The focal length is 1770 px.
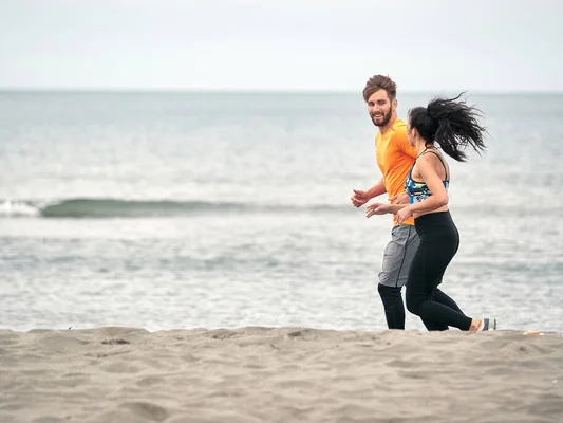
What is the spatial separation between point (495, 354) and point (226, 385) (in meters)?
2.04

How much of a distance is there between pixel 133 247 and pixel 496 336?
19.3m

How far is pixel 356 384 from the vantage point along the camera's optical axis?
10.7 metres

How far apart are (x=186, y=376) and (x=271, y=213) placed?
34.0m

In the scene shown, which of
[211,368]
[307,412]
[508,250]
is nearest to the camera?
[307,412]

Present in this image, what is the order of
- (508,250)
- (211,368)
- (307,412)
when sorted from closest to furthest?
(307,412), (211,368), (508,250)

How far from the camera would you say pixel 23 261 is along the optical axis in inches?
1089

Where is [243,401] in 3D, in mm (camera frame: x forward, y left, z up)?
(10165, 218, -1088)

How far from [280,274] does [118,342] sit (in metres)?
12.9

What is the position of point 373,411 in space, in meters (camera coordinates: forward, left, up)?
(9.72, -0.50, -1.10)

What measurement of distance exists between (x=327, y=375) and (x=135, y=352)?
5.95 ft

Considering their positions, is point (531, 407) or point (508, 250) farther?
point (508, 250)

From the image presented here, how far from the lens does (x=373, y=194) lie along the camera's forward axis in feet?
47.7

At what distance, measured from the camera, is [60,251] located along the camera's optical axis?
3037 cm

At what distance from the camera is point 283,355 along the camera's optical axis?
40.0 ft

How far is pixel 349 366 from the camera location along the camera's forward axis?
37.8 feet

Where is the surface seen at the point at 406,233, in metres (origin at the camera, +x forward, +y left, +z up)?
(13.22, -0.93, -0.16)

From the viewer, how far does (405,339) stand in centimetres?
1255

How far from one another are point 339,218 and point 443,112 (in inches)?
1129

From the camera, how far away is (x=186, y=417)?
9558 mm

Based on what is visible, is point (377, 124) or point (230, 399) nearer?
point (230, 399)

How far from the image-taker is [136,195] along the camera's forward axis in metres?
55.2

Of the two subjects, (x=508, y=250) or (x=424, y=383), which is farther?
(x=508, y=250)
